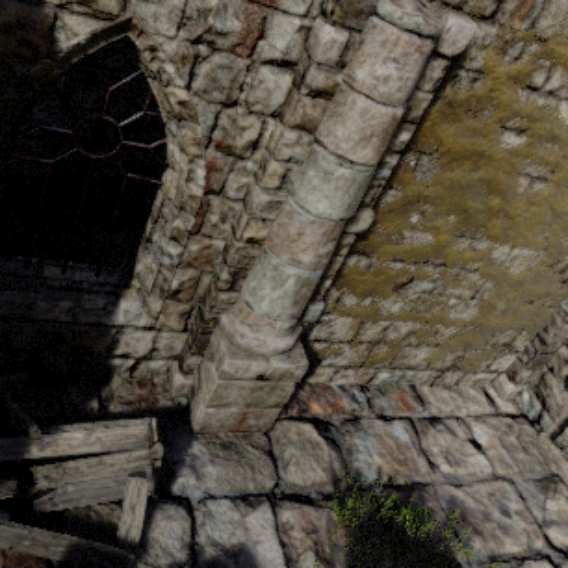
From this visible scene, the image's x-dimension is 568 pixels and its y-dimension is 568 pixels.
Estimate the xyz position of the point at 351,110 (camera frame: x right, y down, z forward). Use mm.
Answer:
(581, -1496, 4930)

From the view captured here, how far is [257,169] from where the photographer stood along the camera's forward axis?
5.61 meters

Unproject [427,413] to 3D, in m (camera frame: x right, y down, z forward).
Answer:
(2.02, 1.74, 8.88)

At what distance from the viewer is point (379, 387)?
8872mm

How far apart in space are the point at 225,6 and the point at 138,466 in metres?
4.39

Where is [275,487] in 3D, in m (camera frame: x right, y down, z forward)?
(-0.10, 2.17, 7.00)

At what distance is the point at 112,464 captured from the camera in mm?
6062

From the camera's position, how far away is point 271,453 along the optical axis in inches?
287

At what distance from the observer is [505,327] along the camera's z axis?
880 centimetres

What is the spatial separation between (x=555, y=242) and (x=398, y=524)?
3.91m

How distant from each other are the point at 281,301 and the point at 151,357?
1.90 meters

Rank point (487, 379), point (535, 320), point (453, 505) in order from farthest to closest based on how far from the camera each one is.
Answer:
1. point (487, 379)
2. point (535, 320)
3. point (453, 505)

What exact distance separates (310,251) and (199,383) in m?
2.24

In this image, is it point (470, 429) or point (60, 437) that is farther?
point (470, 429)

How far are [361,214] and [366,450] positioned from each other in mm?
3321

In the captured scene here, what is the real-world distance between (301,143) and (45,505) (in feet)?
13.3

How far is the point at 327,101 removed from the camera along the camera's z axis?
506 centimetres

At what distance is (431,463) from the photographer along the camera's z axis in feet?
26.9

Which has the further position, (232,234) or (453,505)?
(453,505)

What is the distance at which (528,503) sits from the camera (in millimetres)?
8351

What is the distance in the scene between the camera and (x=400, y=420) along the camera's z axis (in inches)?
336

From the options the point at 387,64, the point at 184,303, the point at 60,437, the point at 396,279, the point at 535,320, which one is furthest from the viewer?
the point at 535,320

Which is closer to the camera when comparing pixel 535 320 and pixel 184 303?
pixel 184 303
